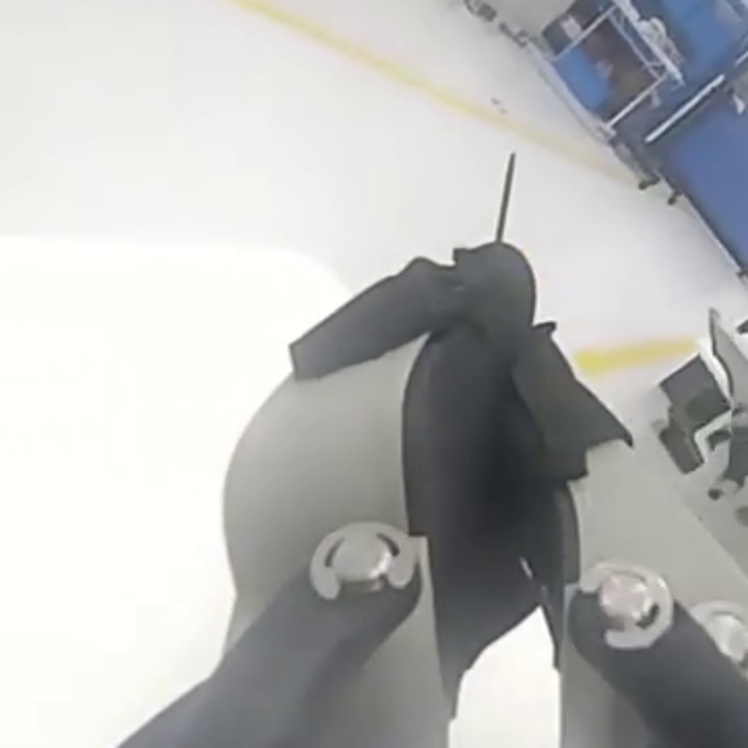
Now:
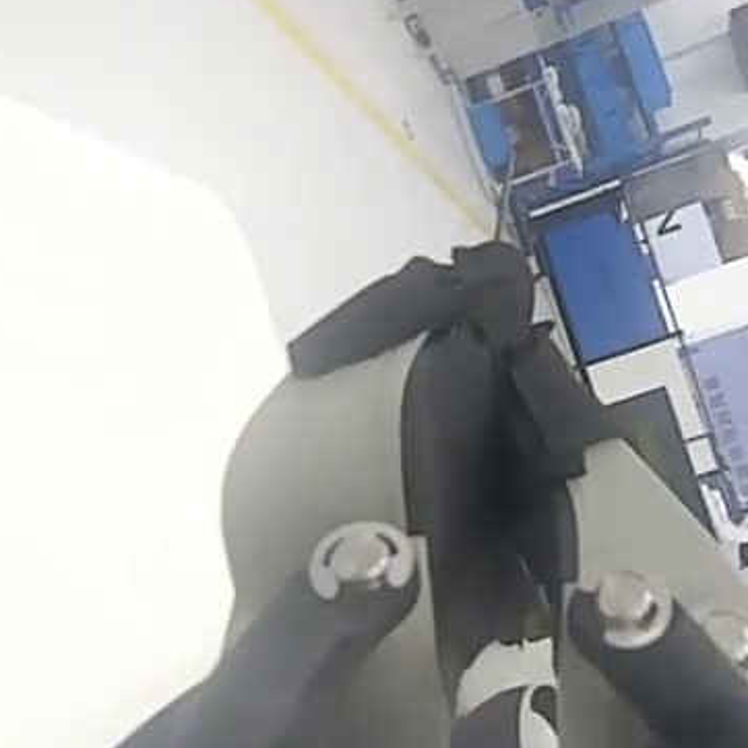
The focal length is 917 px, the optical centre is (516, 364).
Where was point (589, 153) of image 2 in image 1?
[685, 59]
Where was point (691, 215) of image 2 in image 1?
out of view
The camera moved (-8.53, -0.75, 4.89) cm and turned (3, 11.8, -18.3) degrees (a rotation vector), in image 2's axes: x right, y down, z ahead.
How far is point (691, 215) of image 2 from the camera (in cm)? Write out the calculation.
Match in image 1: out of view, so can't triangulate
Estimated depth ≈ 647.6 cm
